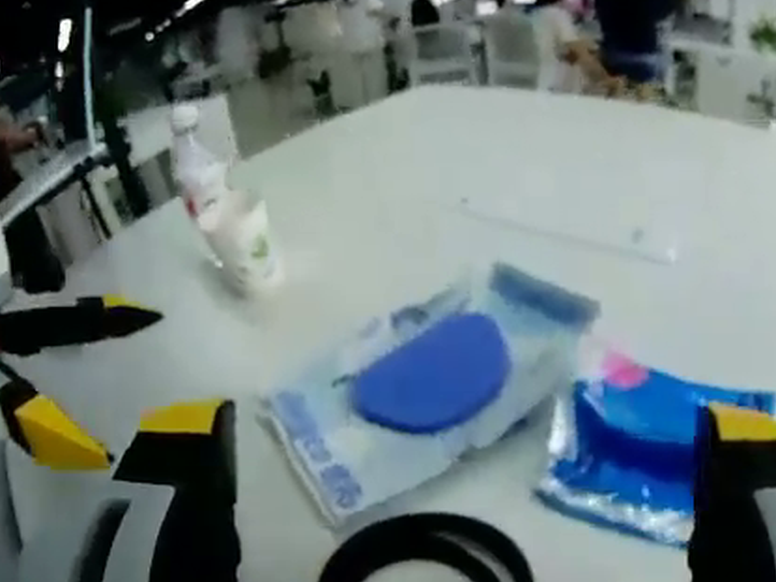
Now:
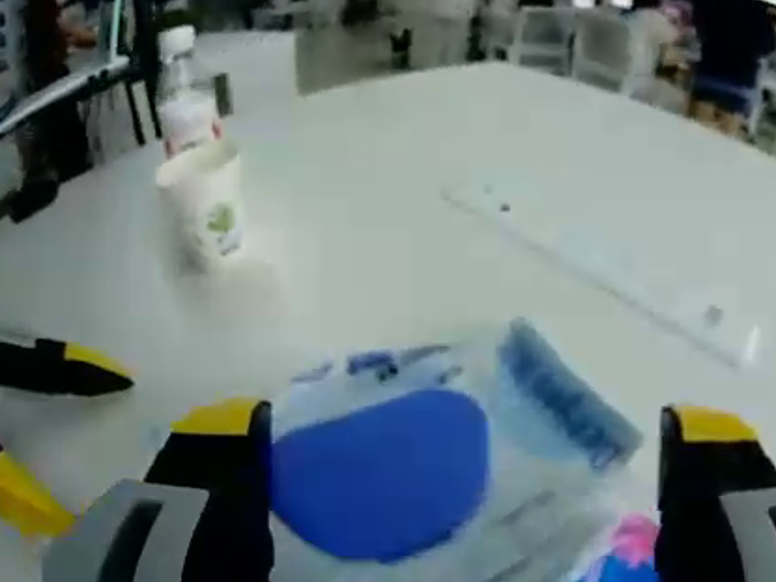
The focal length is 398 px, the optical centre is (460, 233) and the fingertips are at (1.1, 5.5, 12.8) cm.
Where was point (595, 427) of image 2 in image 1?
[567, 308]
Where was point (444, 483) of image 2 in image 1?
[479, 367]
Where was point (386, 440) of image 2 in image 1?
[431, 354]
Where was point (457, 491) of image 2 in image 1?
[490, 369]
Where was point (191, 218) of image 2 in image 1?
[238, 251]
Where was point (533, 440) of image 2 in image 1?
[530, 326]
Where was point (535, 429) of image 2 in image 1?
[529, 320]
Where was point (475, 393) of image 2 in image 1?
[485, 310]
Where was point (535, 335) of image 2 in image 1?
[509, 268]
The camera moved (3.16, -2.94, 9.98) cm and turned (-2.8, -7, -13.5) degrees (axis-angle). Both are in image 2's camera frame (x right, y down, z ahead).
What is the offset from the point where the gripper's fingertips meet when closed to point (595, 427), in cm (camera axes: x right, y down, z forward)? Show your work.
Match in image 1: (567, 308)
Lens distortion: too large to triangulate
Estimated depth ≈ 15.6 cm
Right of the camera ≈ 6.1 cm
Down from the camera ≈ 8.7 cm
Offset = (right, down, depth) − fingertips = (6.1, 8.7, 15.6) − (1.1, 5.5, 12.8) = (5.0, 3.2, 2.8) cm
Between the fingers? no
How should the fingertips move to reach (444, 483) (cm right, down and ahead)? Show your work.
Match in image 1: (479, 367)
Lens distortion: too large to triangulate
Estimated depth ≈ 14.2 cm
Right of the camera ≈ -0.7 cm
Down from the camera ≈ 10.5 cm
Offset = (right, down, depth) − fingertips = (-0.7, 10.5, 14.2) − (1.1, 5.5, 12.8) = (-1.8, 5.0, 1.4) cm
Between the fingers? no
